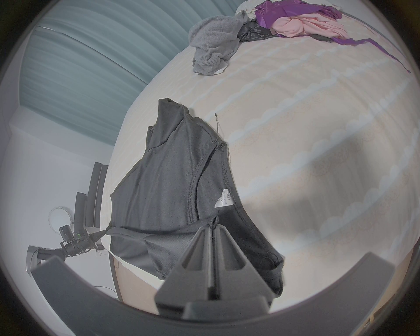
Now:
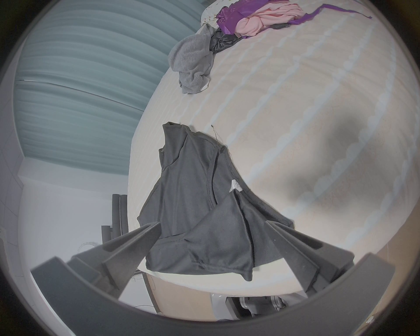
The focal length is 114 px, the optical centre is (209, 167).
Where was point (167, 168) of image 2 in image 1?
[151, 150]
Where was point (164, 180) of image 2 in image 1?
[145, 162]
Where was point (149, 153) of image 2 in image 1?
[139, 128]
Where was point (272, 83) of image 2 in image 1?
[301, 88]
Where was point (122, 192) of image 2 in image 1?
[105, 162]
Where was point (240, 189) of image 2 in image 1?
[231, 203]
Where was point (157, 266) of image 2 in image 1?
[120, 252]
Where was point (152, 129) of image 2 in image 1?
[149, 104]
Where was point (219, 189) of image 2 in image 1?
[204, 194]
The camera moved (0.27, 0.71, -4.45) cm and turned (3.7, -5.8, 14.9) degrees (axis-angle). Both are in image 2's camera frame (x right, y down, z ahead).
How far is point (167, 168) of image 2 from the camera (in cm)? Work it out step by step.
Match in image 1: (151, 150)
Lens distortion: too large to triangulate
Depth by eye ≈ 33.5 cm
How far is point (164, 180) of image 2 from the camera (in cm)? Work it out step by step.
Match in image 1: (145, 162)
Lens distortion: too large to triangulate
Depth by eye ≈ 34.2 cm
